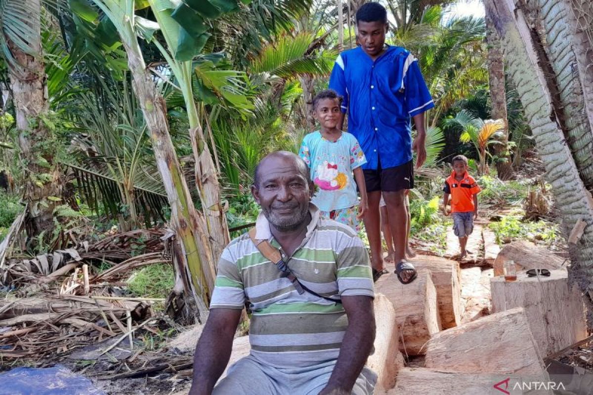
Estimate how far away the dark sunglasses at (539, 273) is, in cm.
436.7
